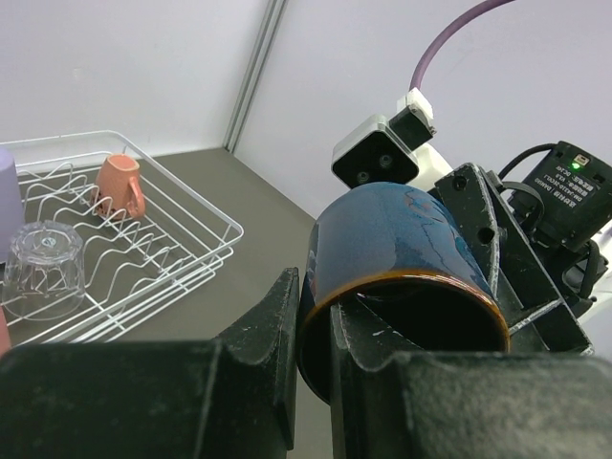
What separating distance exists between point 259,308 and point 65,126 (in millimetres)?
725

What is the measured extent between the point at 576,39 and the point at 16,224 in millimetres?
863

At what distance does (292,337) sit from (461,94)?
74.5cm

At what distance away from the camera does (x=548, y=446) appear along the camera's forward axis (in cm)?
2.9

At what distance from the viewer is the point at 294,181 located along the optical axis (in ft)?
3.198

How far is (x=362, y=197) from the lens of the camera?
0.141 meters

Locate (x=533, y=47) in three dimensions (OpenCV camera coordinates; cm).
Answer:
(38.3, -31.5, 63.6)

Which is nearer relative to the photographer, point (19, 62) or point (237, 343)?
point (237, 343)

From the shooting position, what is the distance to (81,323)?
1.179 ft

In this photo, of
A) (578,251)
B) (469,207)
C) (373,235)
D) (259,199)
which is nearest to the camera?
(373,235)

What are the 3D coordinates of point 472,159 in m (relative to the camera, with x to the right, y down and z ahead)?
(0.322, -0.141, 0.739)

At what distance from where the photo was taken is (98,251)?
0.551 meters

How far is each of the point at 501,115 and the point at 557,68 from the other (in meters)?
0.108

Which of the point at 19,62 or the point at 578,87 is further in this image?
the point at 578,87

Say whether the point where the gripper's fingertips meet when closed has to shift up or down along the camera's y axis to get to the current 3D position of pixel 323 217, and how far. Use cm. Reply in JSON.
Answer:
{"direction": "up", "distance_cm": 2.4}

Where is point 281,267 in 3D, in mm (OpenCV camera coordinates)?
(-55, 69, 699)

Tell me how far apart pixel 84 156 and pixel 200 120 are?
0.954ft

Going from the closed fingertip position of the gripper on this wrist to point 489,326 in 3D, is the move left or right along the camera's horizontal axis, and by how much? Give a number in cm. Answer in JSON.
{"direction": "right", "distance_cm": 5.6}

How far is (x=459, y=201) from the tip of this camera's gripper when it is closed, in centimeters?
8.6

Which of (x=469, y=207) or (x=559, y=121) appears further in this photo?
(x=559, y=121)

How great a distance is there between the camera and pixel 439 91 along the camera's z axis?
2.413 feet

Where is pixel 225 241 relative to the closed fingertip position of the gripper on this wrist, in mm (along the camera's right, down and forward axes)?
(-159, 2, 539)

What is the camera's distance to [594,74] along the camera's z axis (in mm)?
604

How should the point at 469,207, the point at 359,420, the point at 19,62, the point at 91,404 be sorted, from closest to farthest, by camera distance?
the point at 91,404, the point at 359,420, the point at 469,207, the point at 19,62

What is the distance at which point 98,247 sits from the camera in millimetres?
556

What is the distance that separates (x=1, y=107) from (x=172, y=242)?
1.056 ft

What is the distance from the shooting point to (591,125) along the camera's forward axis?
624mm
